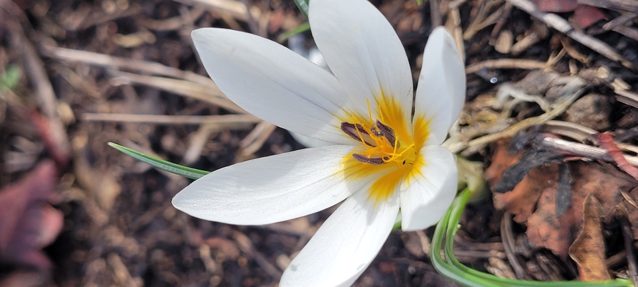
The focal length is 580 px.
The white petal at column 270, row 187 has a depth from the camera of 10.1 cm.
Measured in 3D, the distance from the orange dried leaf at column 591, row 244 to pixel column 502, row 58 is 4.1 cm.
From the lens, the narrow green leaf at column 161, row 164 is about 10.2 cm away.
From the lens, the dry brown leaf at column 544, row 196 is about 10.1 cm away.
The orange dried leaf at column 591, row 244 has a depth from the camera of 9.4 cm.
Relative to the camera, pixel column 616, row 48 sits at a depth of 9.9 cm.
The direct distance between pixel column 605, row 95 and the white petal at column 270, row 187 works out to 5.9 cm.
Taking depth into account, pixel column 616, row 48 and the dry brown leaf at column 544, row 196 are 2.8 cm apart.
